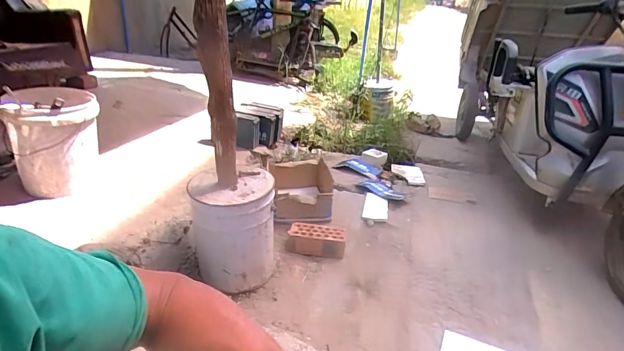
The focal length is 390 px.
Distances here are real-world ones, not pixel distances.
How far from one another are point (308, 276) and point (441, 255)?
63.4 centimetres

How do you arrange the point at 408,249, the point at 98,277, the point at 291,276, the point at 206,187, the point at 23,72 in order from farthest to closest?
the point at 23,72, the point at 408,249, the point at 291,276, the point at 206,187, the point at 98,277

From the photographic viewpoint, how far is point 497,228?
204.9cm

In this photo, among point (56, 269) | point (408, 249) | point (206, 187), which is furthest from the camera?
point (408, 249)

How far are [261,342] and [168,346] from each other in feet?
0.312

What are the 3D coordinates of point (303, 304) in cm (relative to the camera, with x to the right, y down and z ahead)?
(-3.3, 46.3, 140.2)

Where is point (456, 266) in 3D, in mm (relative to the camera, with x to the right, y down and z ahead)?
(622, 391, 1694)

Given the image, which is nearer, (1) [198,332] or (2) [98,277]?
(2) [98,277]

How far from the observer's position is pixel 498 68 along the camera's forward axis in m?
2.346

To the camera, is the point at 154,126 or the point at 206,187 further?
the point at 154,126

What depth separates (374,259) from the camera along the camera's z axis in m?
1.696

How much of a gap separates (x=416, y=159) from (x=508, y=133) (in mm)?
623

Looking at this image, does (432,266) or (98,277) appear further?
(432,266)

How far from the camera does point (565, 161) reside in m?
1.758

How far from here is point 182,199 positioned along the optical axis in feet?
5.294

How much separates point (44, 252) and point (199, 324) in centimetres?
14.8

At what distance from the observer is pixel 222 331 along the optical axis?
35.8 centimetres

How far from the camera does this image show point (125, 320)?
1.048ft

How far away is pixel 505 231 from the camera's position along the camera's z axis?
6.632 feet

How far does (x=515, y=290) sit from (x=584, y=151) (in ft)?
2.211

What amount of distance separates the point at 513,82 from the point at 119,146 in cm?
222.9

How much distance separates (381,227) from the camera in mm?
2020

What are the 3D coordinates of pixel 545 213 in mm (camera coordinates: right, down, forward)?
(1138, 187, 1925)
